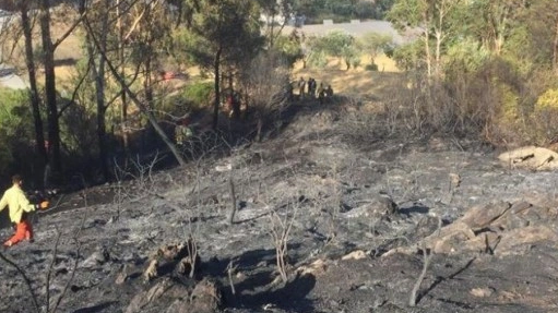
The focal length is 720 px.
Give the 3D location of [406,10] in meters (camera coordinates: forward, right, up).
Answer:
(21.81, 3.84, 4.39)

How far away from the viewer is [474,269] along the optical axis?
27.5ft

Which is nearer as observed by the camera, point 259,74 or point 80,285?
point 80,285

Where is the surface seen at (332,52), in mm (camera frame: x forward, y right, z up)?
(38261, 2822, 5469)

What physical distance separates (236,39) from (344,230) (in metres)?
11.4

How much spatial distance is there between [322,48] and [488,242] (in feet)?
97.2

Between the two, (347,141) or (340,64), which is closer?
(347,141)

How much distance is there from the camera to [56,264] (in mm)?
9559

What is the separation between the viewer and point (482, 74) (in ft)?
57.2

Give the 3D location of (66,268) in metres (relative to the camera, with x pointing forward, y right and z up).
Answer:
(9.24, -2.72, -1.44)

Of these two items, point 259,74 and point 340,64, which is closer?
point 259,74

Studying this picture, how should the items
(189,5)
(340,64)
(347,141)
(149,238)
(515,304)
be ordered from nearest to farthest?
1. (515,304)
2. (149,238)
3. (347,141)
4. (189,5)
5. (340,64)

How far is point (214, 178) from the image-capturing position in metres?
15.1

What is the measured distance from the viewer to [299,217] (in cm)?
1112

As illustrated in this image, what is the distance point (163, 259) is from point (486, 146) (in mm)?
9484

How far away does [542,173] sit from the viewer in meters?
13.4

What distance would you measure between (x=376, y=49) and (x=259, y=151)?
24079mm

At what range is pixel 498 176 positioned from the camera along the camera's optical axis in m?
13.4

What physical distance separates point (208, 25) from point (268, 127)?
336 centimetres

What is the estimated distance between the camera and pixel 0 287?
8862mm

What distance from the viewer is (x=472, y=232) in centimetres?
920

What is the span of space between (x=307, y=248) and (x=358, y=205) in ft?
6.95

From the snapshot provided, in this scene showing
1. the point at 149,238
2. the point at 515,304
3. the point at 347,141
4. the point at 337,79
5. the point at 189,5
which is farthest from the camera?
the point at 337,79
